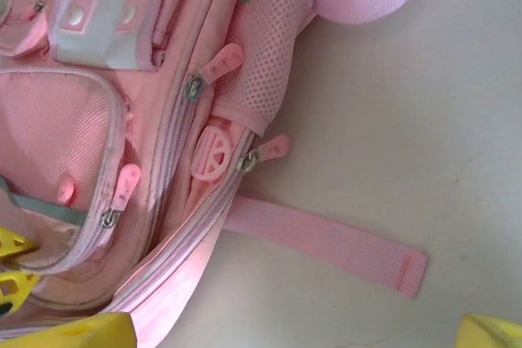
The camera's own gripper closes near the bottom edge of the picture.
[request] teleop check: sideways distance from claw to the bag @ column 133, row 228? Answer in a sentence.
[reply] Measured left/right from the fingertips, the bag sits 9.9 cm left.
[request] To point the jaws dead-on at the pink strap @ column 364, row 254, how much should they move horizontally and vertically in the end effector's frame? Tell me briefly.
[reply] The gripper should go 4.1 cm right and 4.9 cm down.
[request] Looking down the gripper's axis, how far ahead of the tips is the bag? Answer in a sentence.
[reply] The bag lies ahead of the gripper tips, along the gripper axis, by 11.9 cm.
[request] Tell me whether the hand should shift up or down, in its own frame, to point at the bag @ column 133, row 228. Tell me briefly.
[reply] It's down in the gripper's frame.
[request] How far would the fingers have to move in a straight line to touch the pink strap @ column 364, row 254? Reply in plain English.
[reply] Straight-line range from the fingertips to the pink strap @ column 364, row 254: 12.4 cm.
